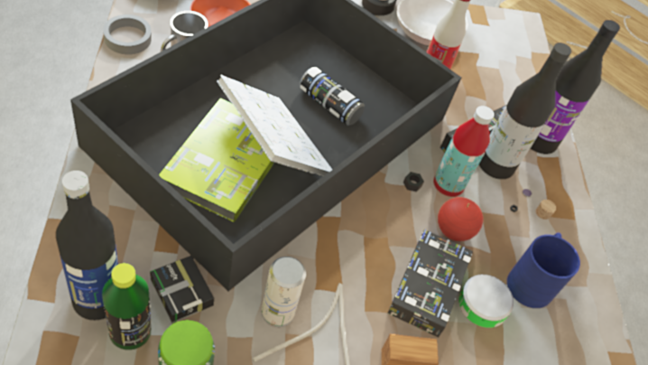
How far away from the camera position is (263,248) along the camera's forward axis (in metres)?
1.12

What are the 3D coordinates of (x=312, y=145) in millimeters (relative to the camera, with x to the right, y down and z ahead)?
(-21, -69, 1292)

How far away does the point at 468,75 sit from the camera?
1.55 m

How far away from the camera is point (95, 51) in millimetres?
2517

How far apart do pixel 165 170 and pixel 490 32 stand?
0.87m

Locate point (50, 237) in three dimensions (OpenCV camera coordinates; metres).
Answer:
(-0.447, 0.089, 1.132)

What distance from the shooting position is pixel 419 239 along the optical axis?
1.23 meters

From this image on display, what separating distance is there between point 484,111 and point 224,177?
0.46 meters

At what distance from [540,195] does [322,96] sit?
0.46m

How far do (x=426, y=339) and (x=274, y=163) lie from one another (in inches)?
17.19

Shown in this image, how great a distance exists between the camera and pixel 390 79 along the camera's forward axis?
148.2 centimetres

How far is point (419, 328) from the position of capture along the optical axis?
3.749ft

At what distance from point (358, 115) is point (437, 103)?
154 mm

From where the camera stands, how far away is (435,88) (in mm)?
1408

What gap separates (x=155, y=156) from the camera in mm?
1265

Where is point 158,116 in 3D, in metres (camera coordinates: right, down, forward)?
(-0.315, -0.125, 1.325)

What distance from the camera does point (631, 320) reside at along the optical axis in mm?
2192

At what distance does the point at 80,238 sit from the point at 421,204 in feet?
2.11
